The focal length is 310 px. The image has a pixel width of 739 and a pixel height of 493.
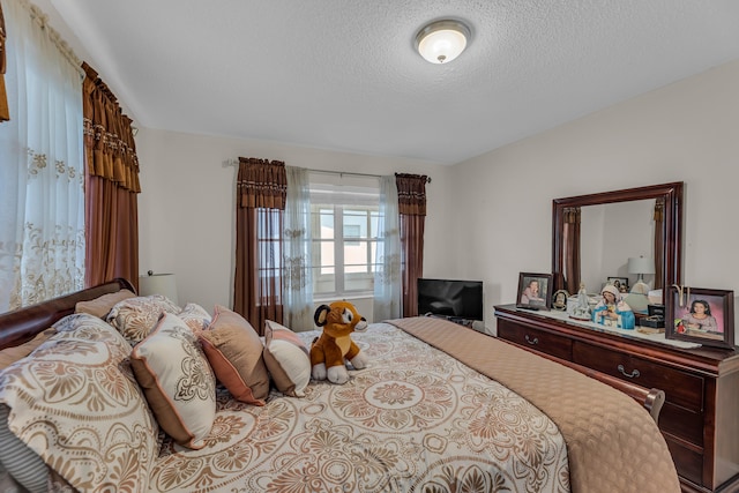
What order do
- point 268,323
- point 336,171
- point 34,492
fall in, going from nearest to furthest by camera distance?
point 34,492 < point 268,323 < point 336,171

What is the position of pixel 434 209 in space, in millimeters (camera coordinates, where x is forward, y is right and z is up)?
(3920, 835, 473)

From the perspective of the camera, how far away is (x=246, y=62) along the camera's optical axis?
1771 mm

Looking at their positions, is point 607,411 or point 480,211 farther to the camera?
point 480,211

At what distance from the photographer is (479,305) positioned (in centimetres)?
318

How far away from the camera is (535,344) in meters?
2.40

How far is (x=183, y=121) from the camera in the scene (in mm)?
2617

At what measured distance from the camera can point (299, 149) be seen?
10.7ft

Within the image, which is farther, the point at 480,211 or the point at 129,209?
the point at 480,211

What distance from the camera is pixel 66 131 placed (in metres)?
1.36

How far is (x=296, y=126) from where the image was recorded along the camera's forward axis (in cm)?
271

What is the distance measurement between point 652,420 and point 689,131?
1.82 m

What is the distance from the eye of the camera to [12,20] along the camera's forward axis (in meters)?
1.08

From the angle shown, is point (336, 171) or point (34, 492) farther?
point (336, 171)

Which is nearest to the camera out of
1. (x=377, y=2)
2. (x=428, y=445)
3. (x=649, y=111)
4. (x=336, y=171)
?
(x=428, y=445)

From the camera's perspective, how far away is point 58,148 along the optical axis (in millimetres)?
1306

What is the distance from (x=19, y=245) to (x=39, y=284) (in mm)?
188

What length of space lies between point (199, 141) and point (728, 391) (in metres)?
4.08

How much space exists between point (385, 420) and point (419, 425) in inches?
4.8

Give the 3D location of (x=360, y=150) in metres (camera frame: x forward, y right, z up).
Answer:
(3.41, -0.10, 1.07)

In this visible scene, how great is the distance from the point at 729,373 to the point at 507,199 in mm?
2062

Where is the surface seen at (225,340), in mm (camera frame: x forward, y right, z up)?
(1208, -567, -369)

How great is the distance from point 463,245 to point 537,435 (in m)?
2.97
